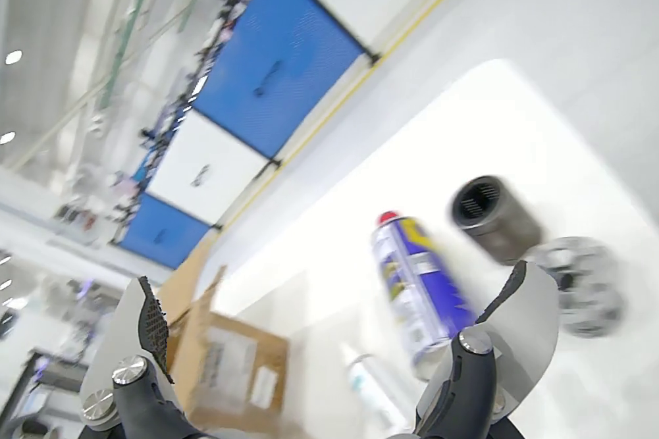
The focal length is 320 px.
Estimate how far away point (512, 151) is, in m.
0.335
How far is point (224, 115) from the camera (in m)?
3.090
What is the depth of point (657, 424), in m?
0.163
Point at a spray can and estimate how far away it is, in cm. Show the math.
Position in the image: (415, 285)
Endpoints: (389, 301), (452, 278)
Span in pixels = √((452 − 389)² + (301 − 278)²) = 67 px
True span ≈ 6.0 cm
Depth = focal length × true span / span in pixels = 320 × 6.0 / 67 = 28.7 cm
